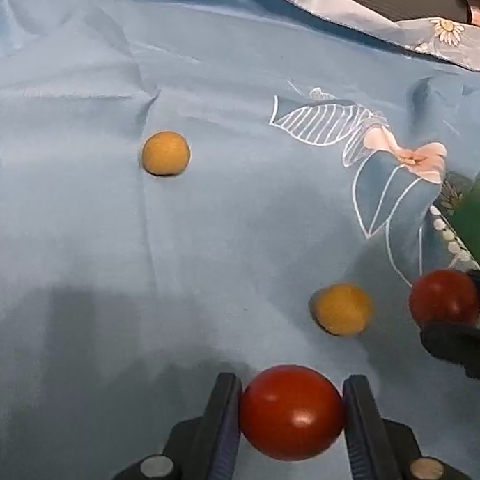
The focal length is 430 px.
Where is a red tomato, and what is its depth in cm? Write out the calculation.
Pixel: (290, 410)
Edges: (292, 365), (292, 460)
Apparent span = 460 - 365 = 95 px
Physical span ≈ 2.5 cm
Distance from the camera = focal length * physical span / apparent span = 430 * 2.5 / 95 = 11.3 cm
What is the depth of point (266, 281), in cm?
21.1
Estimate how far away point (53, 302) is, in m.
0.152
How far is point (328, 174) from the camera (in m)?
0.287
